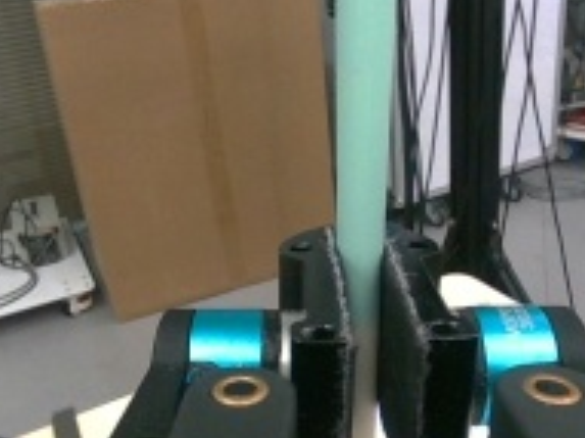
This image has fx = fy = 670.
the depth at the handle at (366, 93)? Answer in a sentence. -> The camera depth at the handle at (366, 93) is 0.09m.
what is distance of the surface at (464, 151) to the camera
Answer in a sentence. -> The image puts the surface at (464, 151) at a depth of 1.42m.
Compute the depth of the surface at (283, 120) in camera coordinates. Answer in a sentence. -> From the viewpoint of this photo, the surface at (283, 120) is 2.01m away.
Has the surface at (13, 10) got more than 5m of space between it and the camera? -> Nope
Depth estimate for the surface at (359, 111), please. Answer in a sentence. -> By my estimate, the surface at (359, 111) is 0.09m from the camera.
